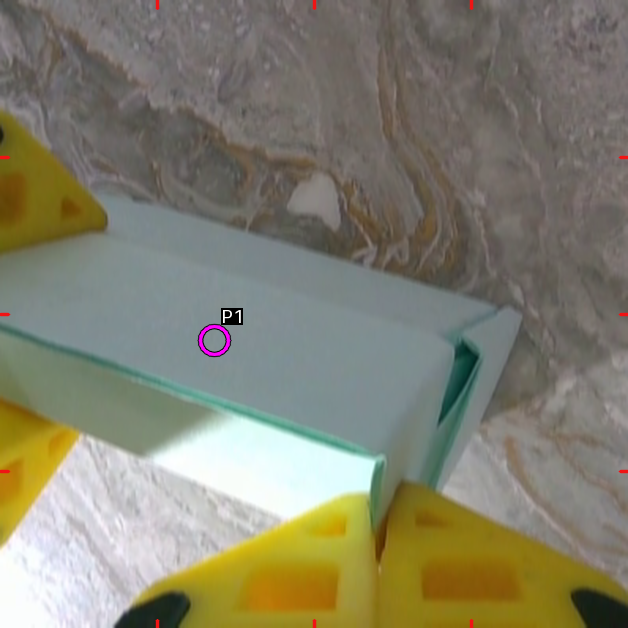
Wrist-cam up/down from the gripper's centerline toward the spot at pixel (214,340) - up
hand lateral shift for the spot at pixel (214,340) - 1.0 inches to the left
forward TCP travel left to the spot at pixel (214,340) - 0.5 inches
